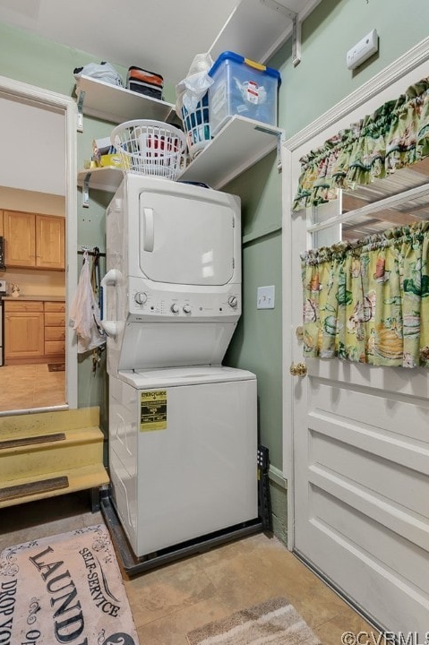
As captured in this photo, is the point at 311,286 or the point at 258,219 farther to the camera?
the point at 258,219

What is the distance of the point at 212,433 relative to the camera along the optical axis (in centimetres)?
165

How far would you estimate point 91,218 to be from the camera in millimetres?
2294

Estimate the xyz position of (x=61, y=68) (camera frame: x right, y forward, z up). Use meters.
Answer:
(-1.01, 2.18, 1.67)

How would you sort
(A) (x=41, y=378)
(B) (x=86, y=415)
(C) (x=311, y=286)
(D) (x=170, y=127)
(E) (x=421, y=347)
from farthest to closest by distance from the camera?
1. (A) (x=41, y=378)
2. (B) (x=86, y=415)
3. (D) (x=170, y=127)
4. (C) (x=311, y=286)
5. (E) (x=421, y=347)

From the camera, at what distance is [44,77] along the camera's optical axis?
84.2 inches

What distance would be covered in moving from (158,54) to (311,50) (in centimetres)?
124

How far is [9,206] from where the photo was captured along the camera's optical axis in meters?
5.12

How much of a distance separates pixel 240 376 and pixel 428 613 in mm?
1054

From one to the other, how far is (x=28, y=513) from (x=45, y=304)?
3.85 meters

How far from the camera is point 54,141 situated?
3.40 m

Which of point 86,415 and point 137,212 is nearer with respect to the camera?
point 137,212

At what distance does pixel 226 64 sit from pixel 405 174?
3.44 ft

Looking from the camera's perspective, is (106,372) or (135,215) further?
(106,372)

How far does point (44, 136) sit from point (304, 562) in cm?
403

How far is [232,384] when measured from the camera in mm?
1709

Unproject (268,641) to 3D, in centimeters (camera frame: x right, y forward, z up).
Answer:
(18, 117, -108)

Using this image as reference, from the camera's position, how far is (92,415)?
7.49 feet

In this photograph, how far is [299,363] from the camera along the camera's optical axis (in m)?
1.57

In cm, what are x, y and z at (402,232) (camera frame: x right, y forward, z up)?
(61, 110, 29)

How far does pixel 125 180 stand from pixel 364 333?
1310 mm

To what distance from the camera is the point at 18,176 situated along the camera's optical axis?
4494 mm

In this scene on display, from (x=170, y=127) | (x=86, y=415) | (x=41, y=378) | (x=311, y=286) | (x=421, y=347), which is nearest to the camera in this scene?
(x=421, y=347)
